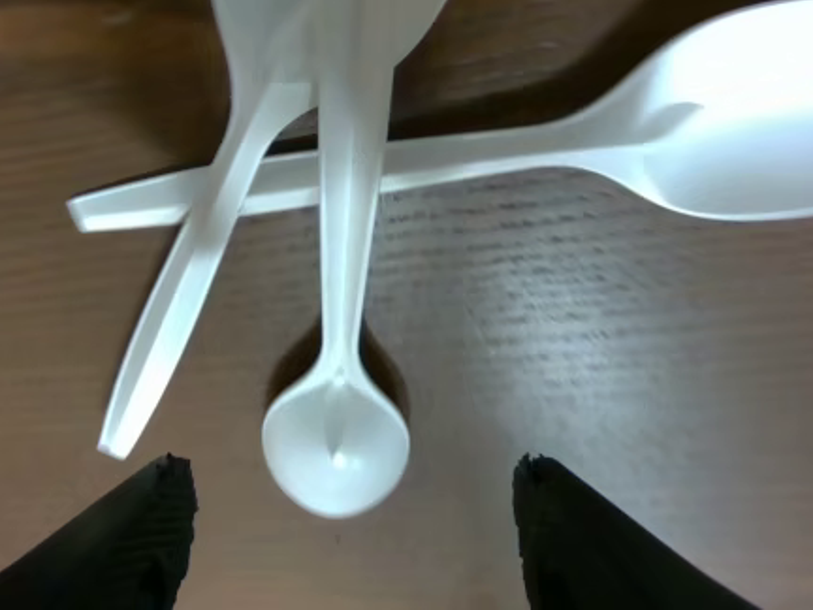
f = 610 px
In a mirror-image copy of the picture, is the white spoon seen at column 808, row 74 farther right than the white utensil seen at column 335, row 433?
no
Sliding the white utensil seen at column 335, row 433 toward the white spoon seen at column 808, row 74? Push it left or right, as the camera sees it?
right
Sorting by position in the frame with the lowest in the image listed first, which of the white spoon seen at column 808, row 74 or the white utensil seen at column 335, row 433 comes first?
the white utensil
